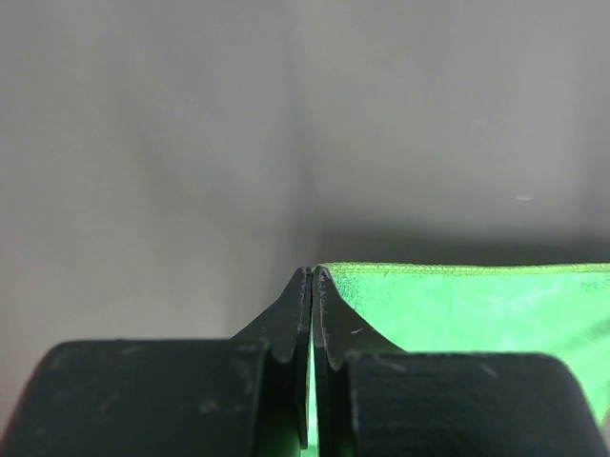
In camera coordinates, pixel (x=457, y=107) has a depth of 7.7 inches.
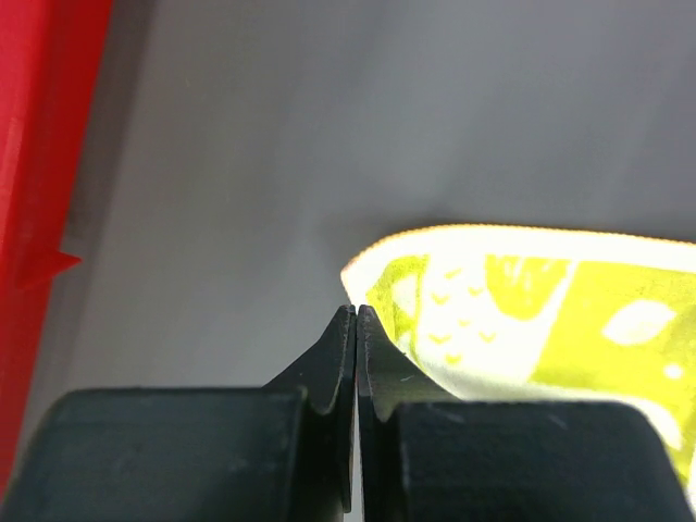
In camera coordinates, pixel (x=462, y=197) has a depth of 8.4 inches.
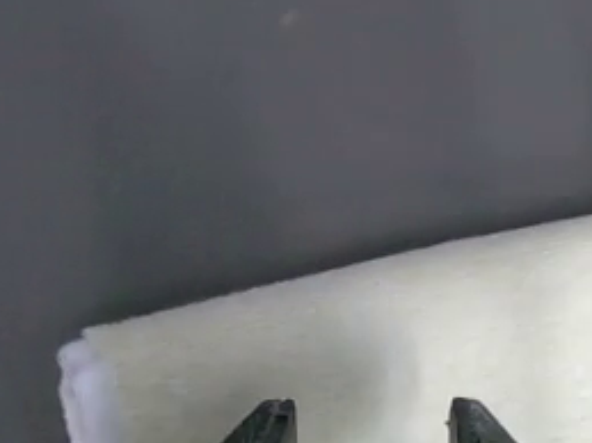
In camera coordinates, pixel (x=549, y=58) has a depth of 7.6 inches.
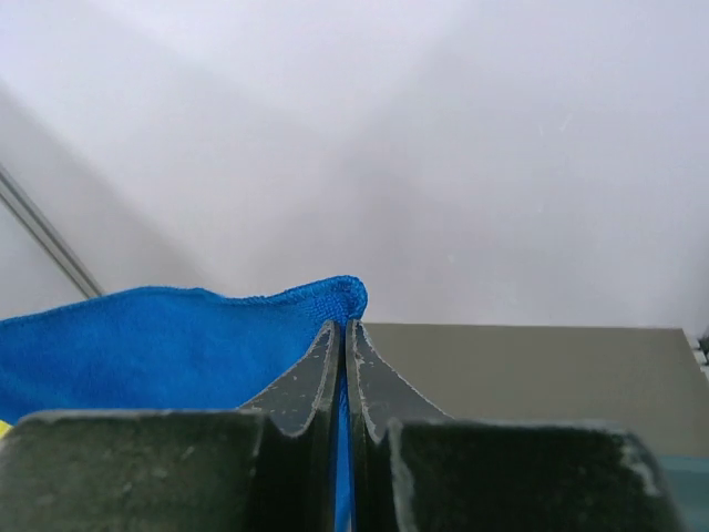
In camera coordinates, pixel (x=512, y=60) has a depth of 19.6 inches.
